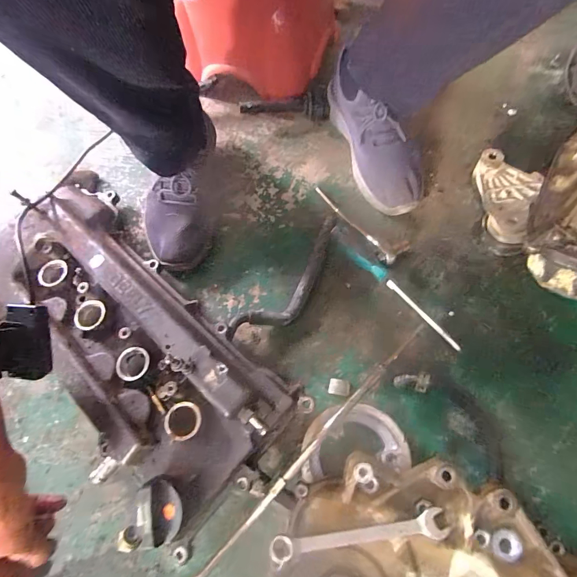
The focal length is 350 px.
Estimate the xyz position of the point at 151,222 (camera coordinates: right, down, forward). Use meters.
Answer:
(-0.195, -0.094, 0.502)

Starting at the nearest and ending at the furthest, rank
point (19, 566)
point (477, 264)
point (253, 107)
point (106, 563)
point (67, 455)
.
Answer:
point (19, 566), point (106, 563), point (67, 455), point (477, 264), point (253, 107)

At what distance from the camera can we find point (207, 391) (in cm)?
34.7

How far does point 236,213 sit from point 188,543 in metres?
0.426

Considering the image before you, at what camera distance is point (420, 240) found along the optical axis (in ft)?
1.674

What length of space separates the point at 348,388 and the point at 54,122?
2.227 feet

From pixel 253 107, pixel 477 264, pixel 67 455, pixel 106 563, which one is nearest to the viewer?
pixel 106 563

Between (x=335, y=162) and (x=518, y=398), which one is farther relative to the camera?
(x=335, y=162)

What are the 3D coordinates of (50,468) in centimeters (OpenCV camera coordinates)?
(-28.9, 21.9, 42.8)

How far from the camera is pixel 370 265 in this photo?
1.593 feet

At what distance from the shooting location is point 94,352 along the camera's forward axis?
405 millimetres

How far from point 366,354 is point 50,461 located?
41.5 cm

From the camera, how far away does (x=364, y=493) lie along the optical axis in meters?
0.347

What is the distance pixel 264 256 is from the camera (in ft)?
1.718

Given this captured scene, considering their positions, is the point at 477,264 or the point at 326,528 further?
the point at 477,264

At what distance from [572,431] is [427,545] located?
0.238 m

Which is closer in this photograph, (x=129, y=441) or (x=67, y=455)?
(x=129, y=441)

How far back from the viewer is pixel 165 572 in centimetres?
38.3

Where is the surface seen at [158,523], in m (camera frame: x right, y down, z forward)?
(-0.115, 0.208, 0.310)

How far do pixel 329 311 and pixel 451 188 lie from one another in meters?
0.278

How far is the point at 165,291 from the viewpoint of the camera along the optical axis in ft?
1.420

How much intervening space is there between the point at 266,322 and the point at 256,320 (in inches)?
0.52

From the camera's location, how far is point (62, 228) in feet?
1.472
